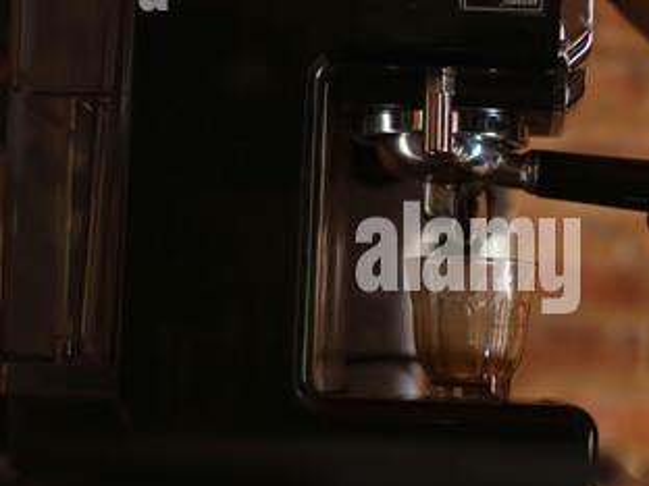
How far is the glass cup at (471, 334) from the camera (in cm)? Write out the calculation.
Edges: (414, 342), (525, 342)
Actual size ≈ 6.8 cm
Size in pixels = 525 − 414 = 111 px
Focal length ≈ 2280 px
Depth = focal length × actual size / size in pixels = 2280 × 6.8 / 111 = 139.7 cm
